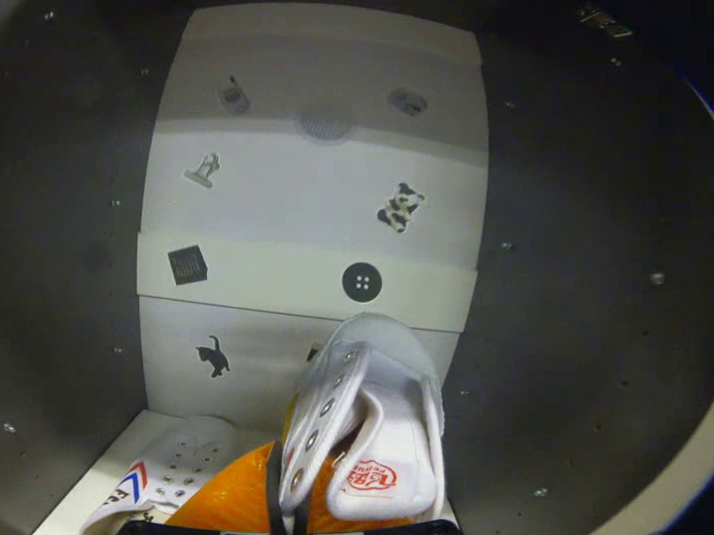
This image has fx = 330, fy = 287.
Say how far the pale back panel near (311, 197) is from the surface at (66, 220).
22.2 centimeters
Say how far the surface at (97, 95) is from the surface at (190, 119).
12.5 centimeters
Say how far the surface at (298, 171) is from the surface at (240, 443).
33.3 centimeters
Say how far the surface at (362, 201) is from the surface at (443, 104).
16.9 centimeters
Find the depth of the pale back panel near (311, 197).
31.8 centimeters
